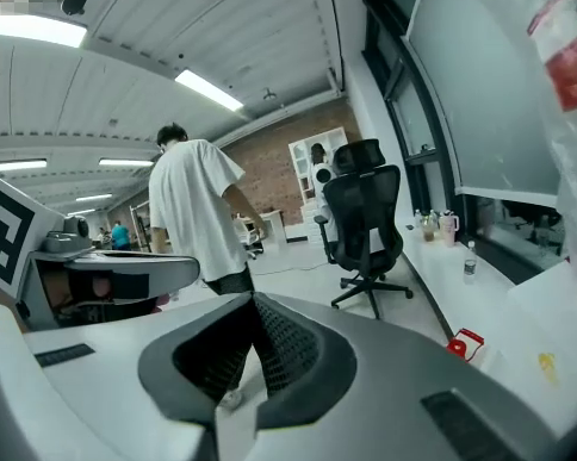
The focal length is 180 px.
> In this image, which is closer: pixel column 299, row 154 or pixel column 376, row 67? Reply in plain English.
The nearer one is pixel column 376, row 67.
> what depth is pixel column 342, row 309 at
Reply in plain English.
Looks like 1.51m.
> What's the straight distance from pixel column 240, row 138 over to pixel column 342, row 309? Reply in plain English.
The distance is about 3.78m.
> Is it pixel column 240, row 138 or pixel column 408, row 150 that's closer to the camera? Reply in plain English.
The nearer one is pixel column 408, row 150.
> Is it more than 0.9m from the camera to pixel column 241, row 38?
Yep
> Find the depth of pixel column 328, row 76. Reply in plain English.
The depth is 2.44m.
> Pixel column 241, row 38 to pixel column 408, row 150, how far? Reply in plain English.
It comes to 2.30m.
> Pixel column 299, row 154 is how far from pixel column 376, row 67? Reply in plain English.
Somewhere around 1.86m.
